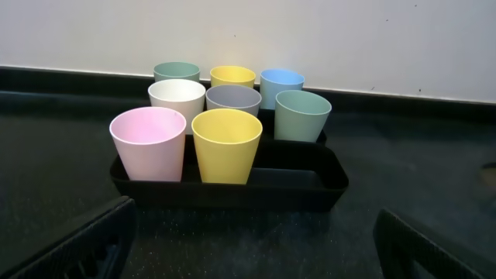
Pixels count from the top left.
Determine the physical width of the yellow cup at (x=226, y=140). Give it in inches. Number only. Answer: 2.5
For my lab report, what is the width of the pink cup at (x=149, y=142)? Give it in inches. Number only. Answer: 2.5
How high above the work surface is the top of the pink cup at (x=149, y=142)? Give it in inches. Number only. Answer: 3.6
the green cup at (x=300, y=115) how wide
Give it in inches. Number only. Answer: 2.6
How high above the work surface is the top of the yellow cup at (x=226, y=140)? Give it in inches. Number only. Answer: 3.6
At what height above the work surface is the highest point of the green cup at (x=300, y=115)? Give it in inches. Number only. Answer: 3.5
